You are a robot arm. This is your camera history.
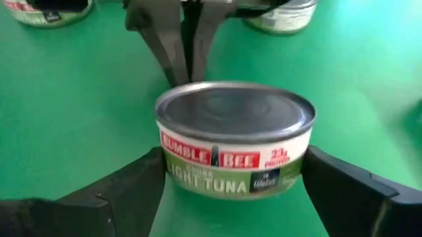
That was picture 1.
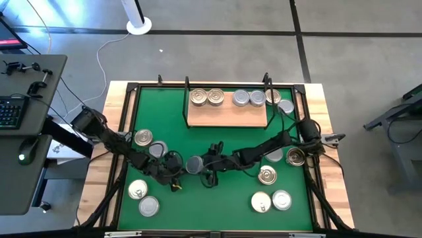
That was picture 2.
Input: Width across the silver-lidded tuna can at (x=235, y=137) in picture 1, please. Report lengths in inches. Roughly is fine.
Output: 3
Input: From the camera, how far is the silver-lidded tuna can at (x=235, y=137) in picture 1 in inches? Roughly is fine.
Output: 3
